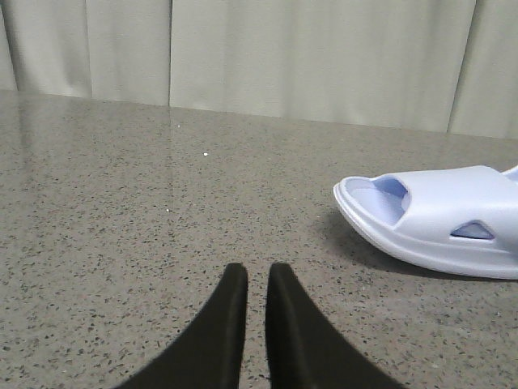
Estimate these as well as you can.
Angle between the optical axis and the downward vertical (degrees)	64
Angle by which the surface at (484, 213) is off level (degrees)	43
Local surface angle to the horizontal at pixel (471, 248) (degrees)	74
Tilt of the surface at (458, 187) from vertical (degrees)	79
